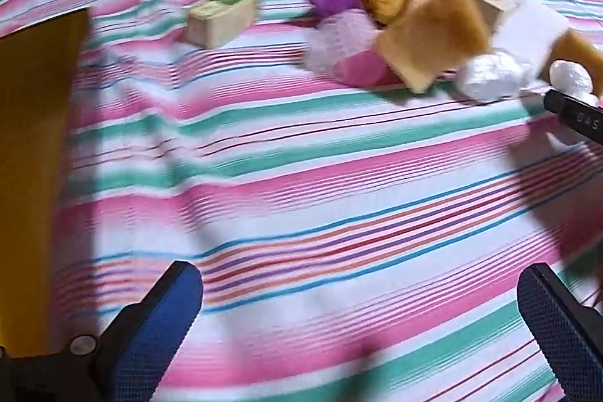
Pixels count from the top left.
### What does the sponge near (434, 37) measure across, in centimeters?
5.1 centimeters.

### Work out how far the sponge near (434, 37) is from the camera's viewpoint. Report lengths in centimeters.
25.3 centimeters.

